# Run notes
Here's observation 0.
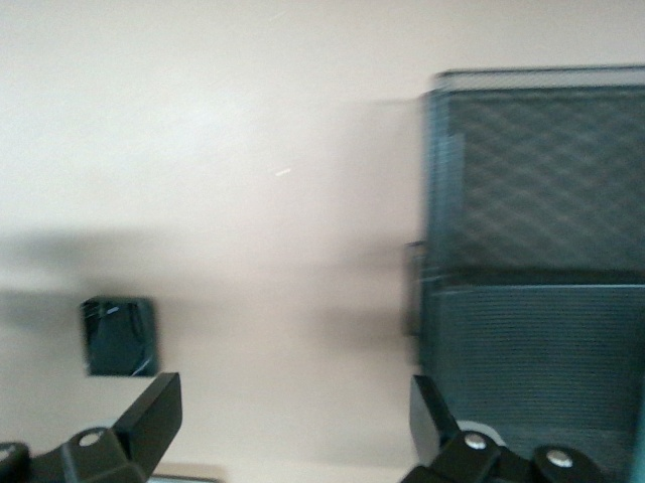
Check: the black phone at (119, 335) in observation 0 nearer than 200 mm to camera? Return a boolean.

False

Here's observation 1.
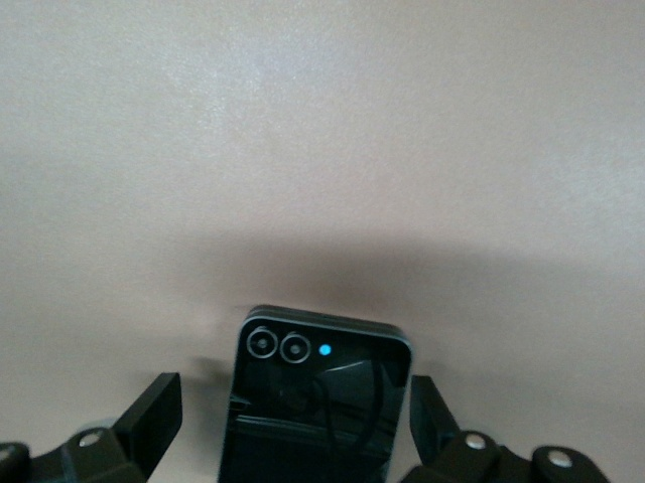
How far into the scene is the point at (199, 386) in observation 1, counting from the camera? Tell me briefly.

About 172 mm from the camera.

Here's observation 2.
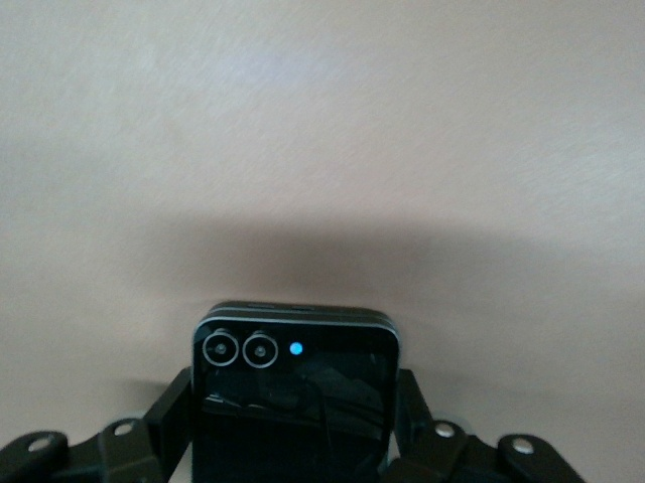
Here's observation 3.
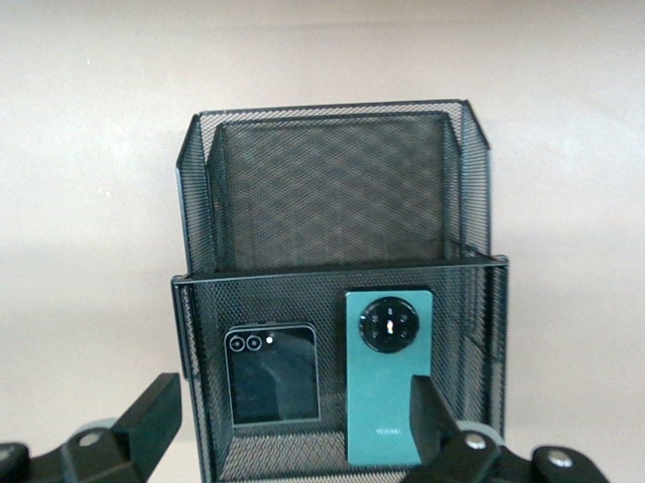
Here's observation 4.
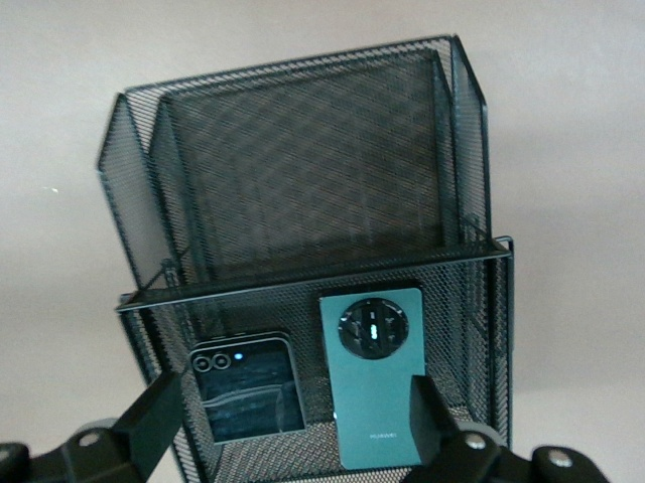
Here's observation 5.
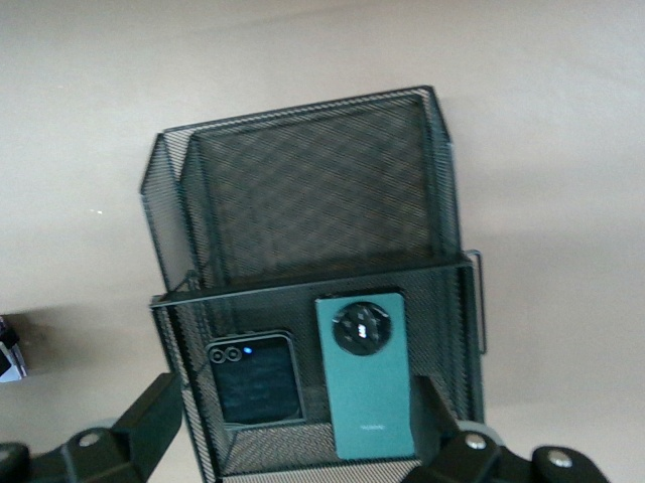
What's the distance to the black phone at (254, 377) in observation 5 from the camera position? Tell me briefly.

About 325 mm from the camera.

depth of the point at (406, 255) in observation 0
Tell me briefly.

It's about 368 mm away.

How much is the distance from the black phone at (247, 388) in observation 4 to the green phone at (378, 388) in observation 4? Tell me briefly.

Roughly 94 mm in a straight line.

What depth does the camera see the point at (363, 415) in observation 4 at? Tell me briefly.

It's 288 mm away.

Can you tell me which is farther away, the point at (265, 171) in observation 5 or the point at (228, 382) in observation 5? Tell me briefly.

The point at (265, 171) in observation 5 sits farther back.

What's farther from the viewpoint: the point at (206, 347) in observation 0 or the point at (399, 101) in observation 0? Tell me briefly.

The point at (206, 347) in observation 0, by depth.

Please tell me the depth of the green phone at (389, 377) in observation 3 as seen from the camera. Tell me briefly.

I'd say 314 mm.

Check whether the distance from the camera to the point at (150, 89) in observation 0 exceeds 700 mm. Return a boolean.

False

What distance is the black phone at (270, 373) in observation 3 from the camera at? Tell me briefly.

The depth is 310 mm.

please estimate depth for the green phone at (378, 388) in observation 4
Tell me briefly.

The depth is 280 mm.

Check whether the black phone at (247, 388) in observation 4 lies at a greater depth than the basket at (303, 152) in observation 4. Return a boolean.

False

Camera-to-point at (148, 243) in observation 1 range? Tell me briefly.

Roughly 163 mm from the viewpoint.

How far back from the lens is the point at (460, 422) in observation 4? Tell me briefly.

336 mm from the camera.

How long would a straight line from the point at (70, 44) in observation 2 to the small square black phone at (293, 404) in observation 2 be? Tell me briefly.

About 143 mm, straight-line.

